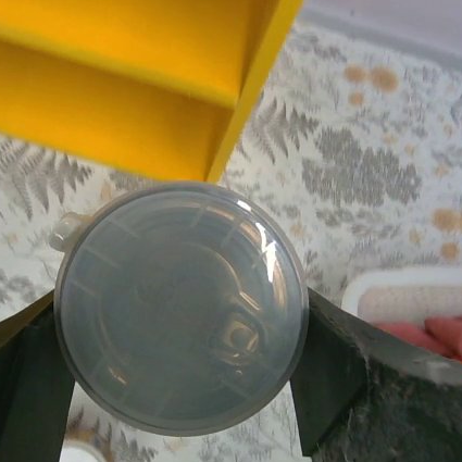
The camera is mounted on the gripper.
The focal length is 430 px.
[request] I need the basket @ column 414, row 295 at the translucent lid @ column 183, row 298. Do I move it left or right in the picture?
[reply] left
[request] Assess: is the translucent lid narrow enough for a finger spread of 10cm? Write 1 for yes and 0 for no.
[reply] 1
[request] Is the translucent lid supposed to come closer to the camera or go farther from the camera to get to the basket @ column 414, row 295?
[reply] farther
